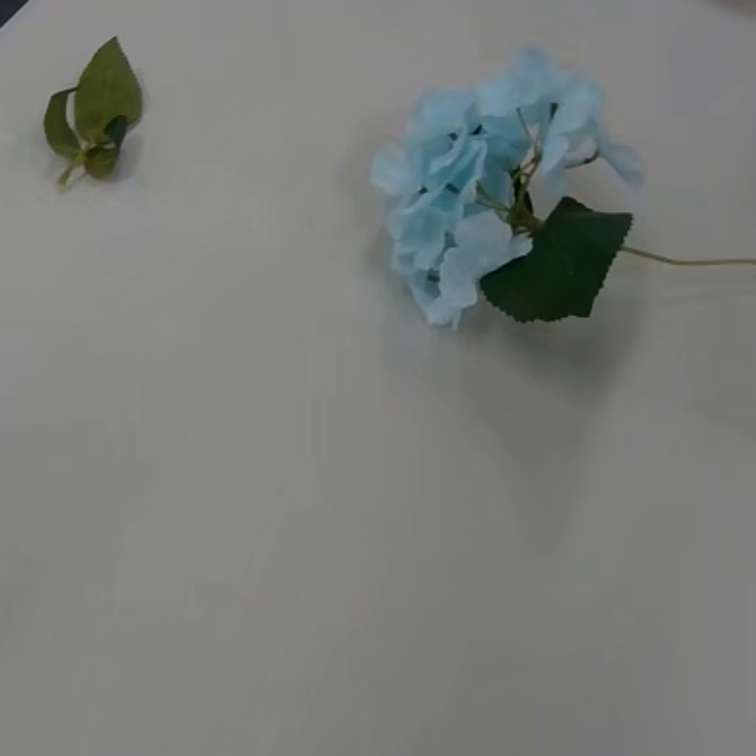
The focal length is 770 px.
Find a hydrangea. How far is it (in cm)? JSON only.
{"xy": [456, 195], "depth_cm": 43.4}
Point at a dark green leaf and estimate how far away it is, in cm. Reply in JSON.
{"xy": [573, 252], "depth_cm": 40.2}
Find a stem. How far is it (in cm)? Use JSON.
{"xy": [651, 256], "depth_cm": 52.0}
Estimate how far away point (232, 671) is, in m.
0.365
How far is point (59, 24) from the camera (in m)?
0.551
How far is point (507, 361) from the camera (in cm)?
46.5
